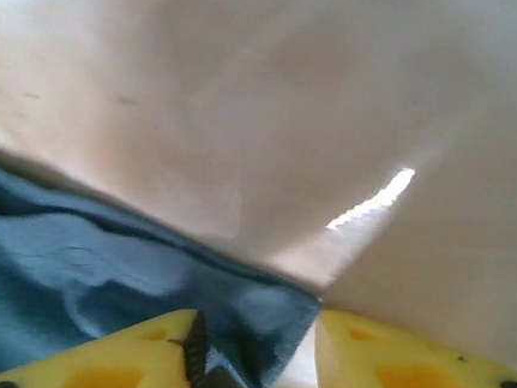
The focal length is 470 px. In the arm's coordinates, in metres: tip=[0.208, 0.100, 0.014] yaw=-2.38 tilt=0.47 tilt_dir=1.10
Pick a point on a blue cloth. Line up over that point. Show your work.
Blue cloth: at (1, 272)
Where the gripper would land: (263, 325)
Offset right in the image: about -0.069 m
Offset up in the image: about -0.009 m (measured in the arm's xy plane; from this camera angle, the point appears above the landing spot)
Image right, in the arm's axes = (cos(yaw), sin(yaw)) = (cos(-2.38), sin(-2.38)) = (-0.724, -0.690)
Image up, in the arm's axes = (-sin(yaw), cos(yaw)) = (0.690, -0.724)
Move = offset right * image right + offset up * image up = -0.069 * (-0.724, -0.690) + (-0.009) * (0.690, -0.724) = (0.044, 0.054) m
Goal = tip + move = (0.208, 0.100) + (0.044, 0.054) = (0.252, 0.154) m
Distance to move = sqrt(0.044^2 + 0.054^2) = 0.070 m
Lined up to begin with (within 0.02 m)? 0.070 >= 0.02, so no
